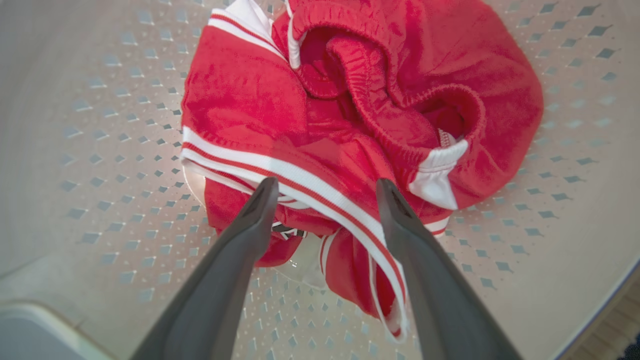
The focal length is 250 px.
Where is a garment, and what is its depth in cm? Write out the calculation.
Location: (361, 91)
Edges: (206, 26), (484, 198)
Apparent size = √((484 − 206)² + (198 − 26)²) = 327 px
Physical size ≈ 20.0 cm
Distance = focal length × physical size ÷ apparent size = 250 × 20.0 ÷ 327 = 15.3 cm
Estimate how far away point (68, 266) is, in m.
0.09
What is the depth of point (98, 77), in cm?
9.9
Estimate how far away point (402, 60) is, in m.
0.17
